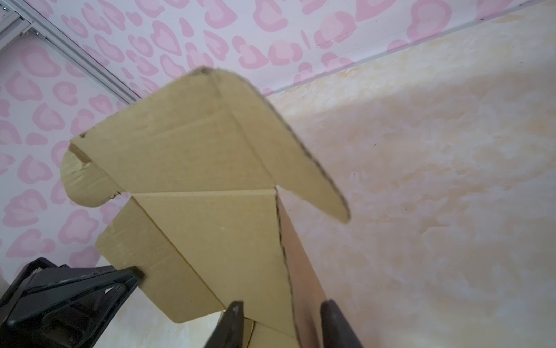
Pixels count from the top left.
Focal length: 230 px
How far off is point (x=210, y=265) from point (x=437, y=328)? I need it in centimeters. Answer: That's roughly 19.1 centimeters.
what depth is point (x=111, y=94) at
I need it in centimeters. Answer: I'd say 72.0 centimeters.
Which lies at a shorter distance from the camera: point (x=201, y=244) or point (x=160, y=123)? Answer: Point (x=160, y=123) is the nearer one.
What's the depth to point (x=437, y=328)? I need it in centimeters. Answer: Roughly 18.7 centimeters.
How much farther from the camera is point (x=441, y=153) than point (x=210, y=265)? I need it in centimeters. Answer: Roughly 8.8 centimeters farther from the camera.
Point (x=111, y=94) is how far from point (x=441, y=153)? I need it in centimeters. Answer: Just about 85.4 centimeters.
